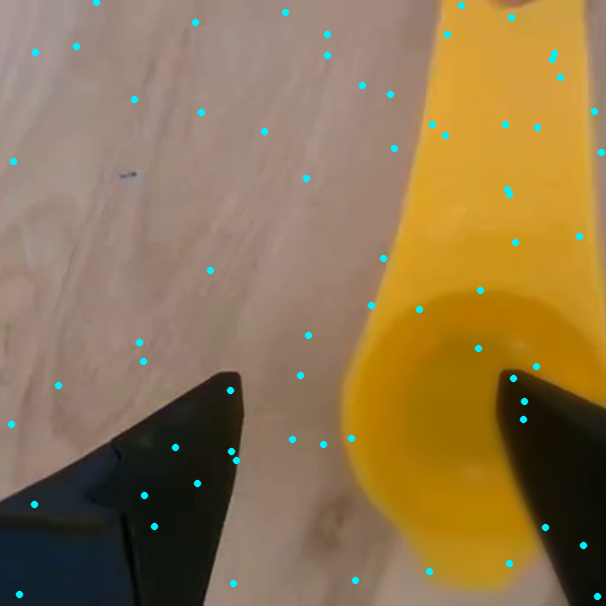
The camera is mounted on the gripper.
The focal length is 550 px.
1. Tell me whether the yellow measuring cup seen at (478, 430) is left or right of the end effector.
right
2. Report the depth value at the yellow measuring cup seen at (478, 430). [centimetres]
13 cm
